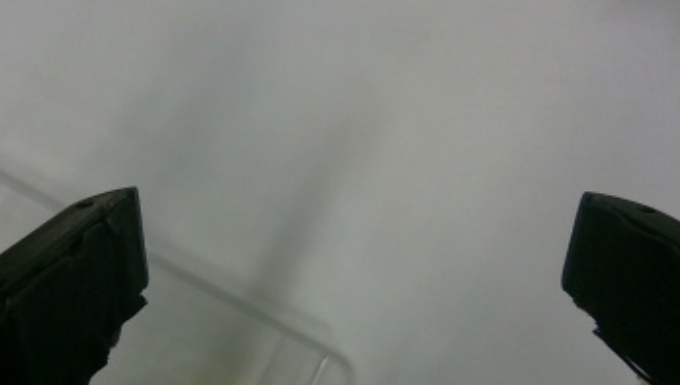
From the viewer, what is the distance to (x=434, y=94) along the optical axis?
0.259 meters

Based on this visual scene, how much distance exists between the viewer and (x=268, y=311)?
23.2 cm

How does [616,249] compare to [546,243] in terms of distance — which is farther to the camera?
[546,243]

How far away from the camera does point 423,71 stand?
260 mm

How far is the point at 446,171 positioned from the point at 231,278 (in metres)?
0.138

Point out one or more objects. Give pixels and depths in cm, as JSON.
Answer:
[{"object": "tray", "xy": [331, 366], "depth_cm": 23.3}]

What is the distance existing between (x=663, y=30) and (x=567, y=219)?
5.58 inches

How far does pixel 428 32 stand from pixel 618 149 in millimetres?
136

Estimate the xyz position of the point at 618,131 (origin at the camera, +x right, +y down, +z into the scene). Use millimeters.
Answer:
(171, -37, 270)

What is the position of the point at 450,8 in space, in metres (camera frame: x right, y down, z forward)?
(0.068, -0.115, 0.268)

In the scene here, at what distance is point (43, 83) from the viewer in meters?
0.234

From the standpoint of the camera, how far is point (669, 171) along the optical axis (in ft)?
0.886

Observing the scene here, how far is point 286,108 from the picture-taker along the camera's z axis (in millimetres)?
248

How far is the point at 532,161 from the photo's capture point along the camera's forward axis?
0.261 metres

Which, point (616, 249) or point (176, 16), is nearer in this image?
point (616, 249)

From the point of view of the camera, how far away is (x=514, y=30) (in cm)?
27.1

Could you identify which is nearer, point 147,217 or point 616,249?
point 616,249

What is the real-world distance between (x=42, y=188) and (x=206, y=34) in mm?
129
